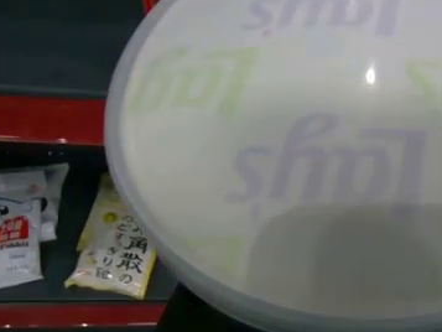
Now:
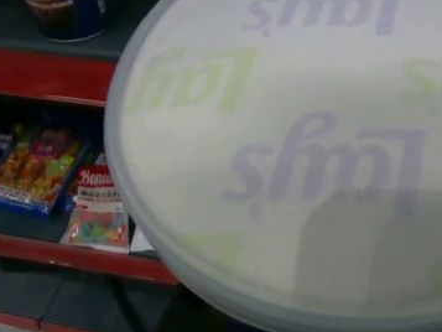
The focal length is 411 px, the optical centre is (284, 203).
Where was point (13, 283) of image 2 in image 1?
out of view
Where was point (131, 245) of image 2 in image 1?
out of view
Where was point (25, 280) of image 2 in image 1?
out of view
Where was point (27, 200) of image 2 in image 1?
out of view
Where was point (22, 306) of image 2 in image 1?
out of view
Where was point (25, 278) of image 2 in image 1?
out of view
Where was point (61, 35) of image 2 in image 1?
out of view
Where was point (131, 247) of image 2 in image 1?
out of view
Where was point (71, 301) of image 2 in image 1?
out of view
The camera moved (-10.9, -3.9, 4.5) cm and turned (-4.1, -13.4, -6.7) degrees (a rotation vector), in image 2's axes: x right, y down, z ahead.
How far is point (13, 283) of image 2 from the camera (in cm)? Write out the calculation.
In image 1: out of view, so can't triangulate
Depth ≈ 110.1 cm
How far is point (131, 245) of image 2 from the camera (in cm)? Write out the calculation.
In image 1: out of view, so can't triangulate
Depth ≈ 71.7 cm
